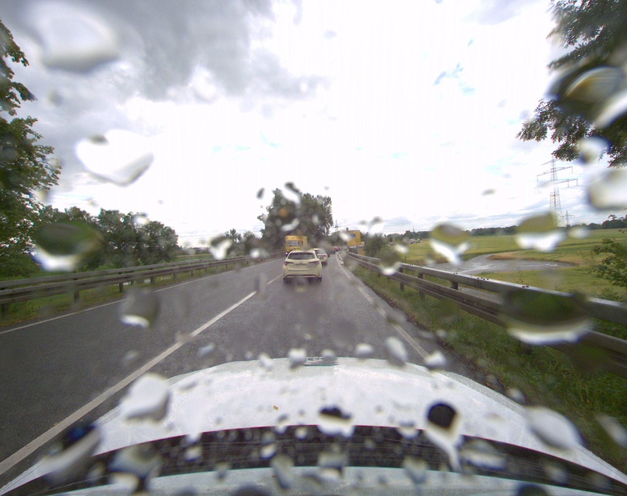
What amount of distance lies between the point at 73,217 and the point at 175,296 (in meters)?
64.1

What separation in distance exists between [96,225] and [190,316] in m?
43.7

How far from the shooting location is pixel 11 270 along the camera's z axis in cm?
977

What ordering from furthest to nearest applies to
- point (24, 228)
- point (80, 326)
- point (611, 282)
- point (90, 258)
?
point (90, 258) > point (24, 228) > point (80, 326) > point (611, 282)

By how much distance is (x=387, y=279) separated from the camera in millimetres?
11322

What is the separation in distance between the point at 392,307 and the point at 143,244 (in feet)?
148

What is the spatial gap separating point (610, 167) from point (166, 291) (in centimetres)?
1334

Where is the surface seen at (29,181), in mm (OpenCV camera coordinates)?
(-8792, -2015, 8985)

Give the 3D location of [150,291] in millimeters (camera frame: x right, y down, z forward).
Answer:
(-6077, 1584, 10903)

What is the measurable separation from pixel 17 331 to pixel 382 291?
28.4 ft

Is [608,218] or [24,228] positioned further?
[24,228]

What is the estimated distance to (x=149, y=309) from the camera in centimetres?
745

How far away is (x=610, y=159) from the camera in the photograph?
689cm

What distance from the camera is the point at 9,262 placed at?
33.9 feet

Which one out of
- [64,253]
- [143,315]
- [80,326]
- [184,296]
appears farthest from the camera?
[64,253]

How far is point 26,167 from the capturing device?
30.9 ft

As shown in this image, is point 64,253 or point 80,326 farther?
point 64,253

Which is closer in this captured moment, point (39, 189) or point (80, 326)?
point (80, 326)

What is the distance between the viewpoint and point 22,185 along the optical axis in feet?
32.4

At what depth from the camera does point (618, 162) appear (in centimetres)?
686

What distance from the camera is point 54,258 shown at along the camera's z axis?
57.0 meters

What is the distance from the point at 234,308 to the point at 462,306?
5154mm

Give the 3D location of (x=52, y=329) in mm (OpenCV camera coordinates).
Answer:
(-5216, 1609, 5831)
